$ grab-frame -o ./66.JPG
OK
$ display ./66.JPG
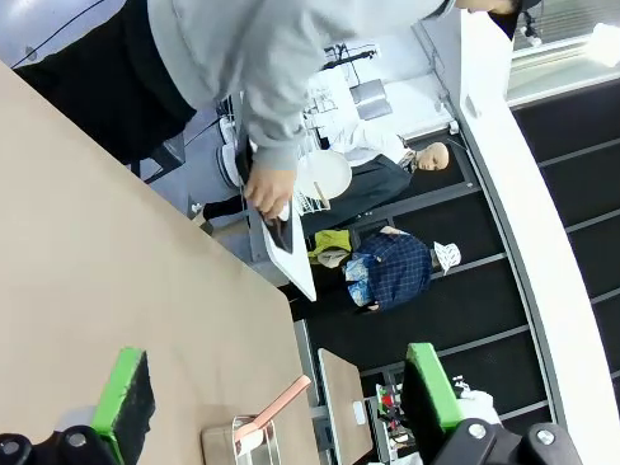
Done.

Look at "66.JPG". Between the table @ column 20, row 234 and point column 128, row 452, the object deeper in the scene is the table @ column 20, row 234.
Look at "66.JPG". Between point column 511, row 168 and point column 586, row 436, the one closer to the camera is point column 586, row 436.
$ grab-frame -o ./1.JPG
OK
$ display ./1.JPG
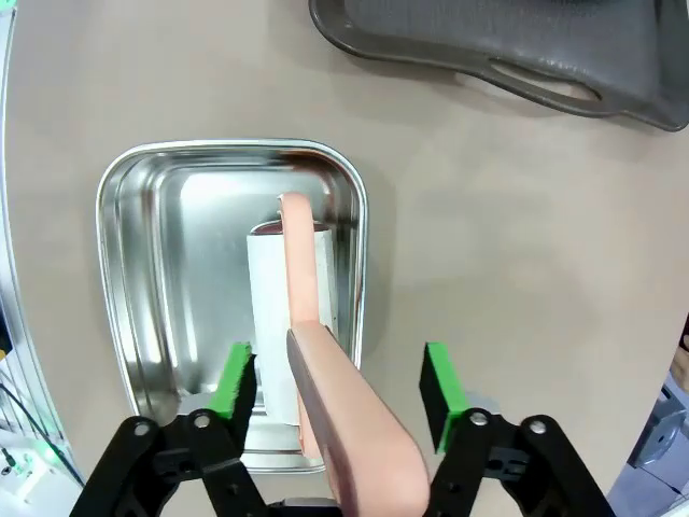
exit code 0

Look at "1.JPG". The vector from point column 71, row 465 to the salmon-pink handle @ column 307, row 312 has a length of 0.55 meters.
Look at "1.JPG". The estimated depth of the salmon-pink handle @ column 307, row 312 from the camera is 0.17 meters.
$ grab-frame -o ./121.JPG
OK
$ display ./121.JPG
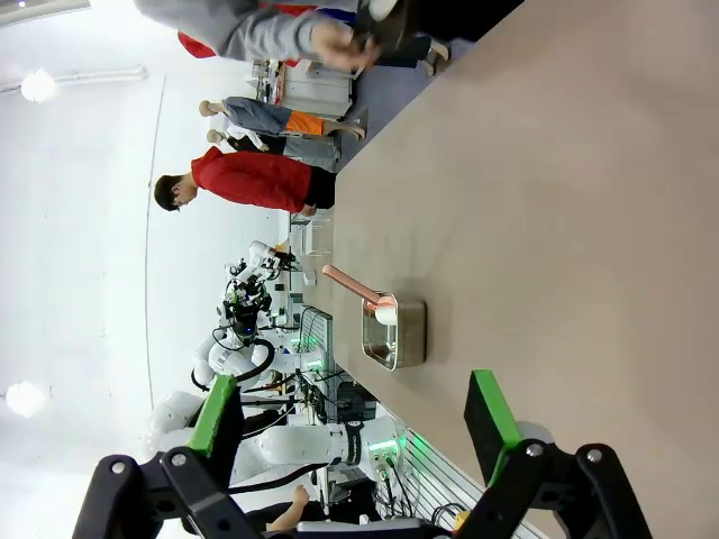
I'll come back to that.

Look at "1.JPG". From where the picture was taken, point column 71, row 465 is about 0.43 meters away.
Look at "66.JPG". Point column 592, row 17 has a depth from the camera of 3.23 meters.
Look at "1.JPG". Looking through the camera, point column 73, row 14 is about 0.17 meters away.
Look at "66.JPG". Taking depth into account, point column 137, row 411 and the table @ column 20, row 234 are 0.34 meters apart.
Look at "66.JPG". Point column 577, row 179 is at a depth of 3.65 meters.
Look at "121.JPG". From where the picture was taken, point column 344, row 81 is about 3.88 meters away.
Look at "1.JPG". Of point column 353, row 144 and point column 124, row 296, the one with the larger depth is point column 353, row 144.
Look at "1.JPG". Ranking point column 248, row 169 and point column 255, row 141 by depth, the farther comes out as point column 248, row 169.
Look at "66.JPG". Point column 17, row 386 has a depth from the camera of 0.32 meters.
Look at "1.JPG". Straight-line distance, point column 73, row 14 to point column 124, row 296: 0.19 meters.
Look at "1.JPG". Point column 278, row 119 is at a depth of 0.21 meters.
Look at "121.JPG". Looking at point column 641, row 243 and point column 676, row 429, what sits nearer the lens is point column 676, row 429.
